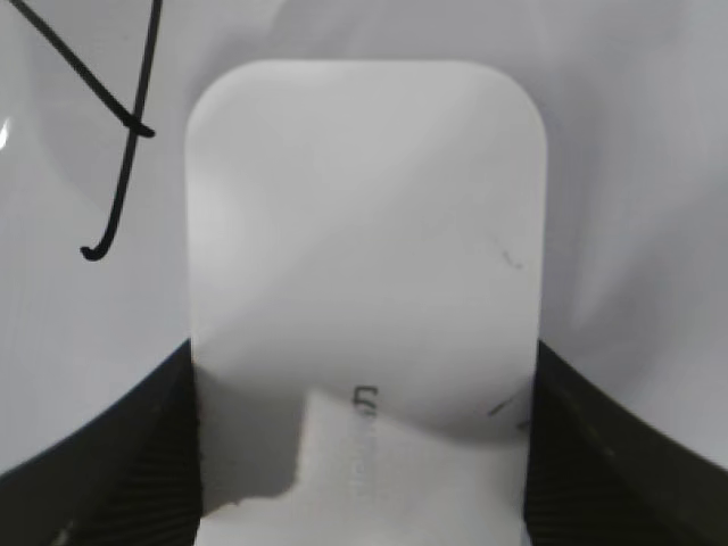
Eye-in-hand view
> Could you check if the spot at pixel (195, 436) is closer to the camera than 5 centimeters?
No
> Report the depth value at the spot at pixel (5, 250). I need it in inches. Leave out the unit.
5.5
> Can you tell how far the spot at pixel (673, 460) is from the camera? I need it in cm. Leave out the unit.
7.2
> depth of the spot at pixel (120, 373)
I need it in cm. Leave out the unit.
14.7
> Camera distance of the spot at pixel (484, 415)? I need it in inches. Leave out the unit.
3.9
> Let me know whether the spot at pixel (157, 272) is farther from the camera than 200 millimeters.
No
